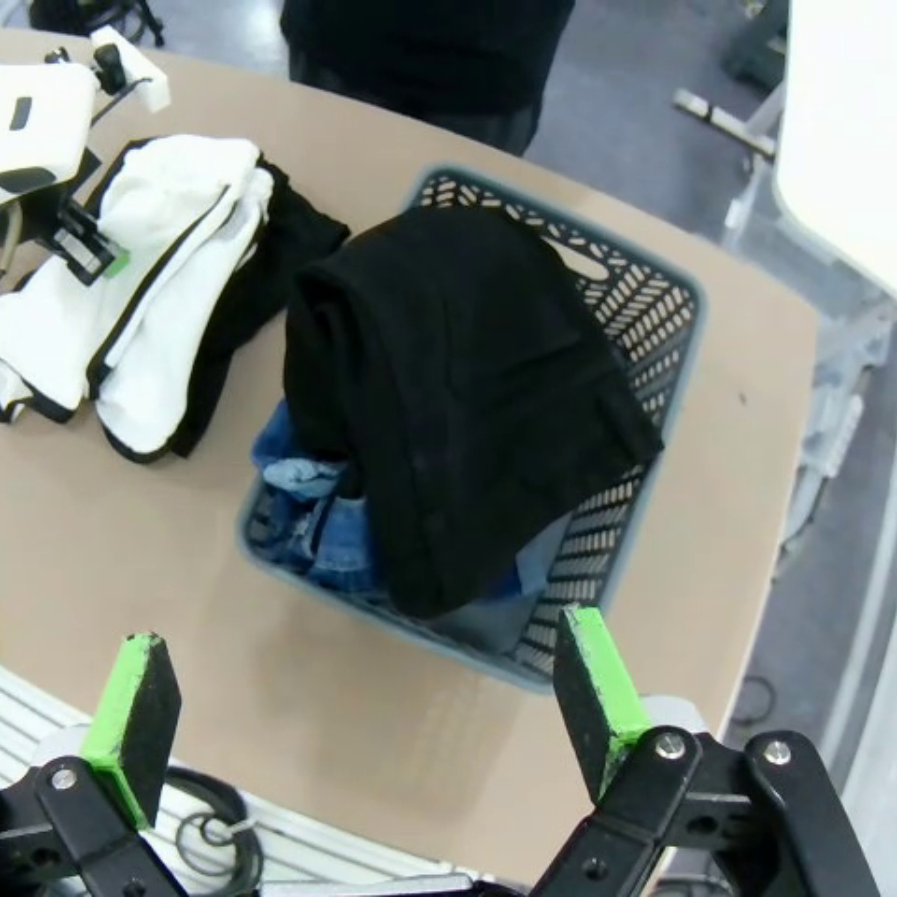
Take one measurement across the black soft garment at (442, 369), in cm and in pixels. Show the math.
Actual size ≈ 19.8 cm
Opposite edges: (363, 236), (538, 532)
Apparent size = √((538 - 363)² + (532 - 236)²) = 344 px
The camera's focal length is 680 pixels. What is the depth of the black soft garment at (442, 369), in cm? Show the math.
Depth = focal length · actual size / apparent size = 680 · 19.8 / 344 = 39.1 cm
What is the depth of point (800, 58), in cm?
69.5
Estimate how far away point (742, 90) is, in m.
1.767
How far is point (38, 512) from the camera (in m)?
0.500
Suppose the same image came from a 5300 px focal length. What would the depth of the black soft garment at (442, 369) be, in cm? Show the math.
Depth = focal length · actual size / apparent size = 5300 · 19.8 / 344 = 305.1 cm
